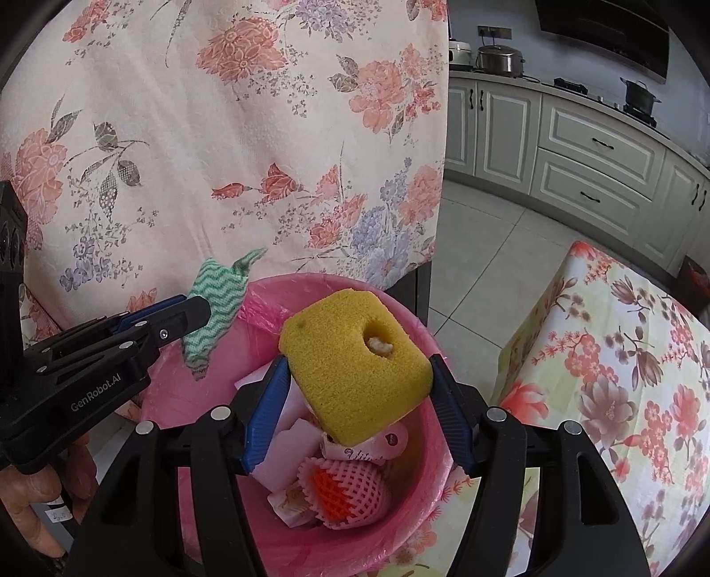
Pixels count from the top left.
Relative to the camera, where is the yellow sponge? Axes are x right, y down, z forward; units are inches.
=> [0.0, 1.5, 4.1]
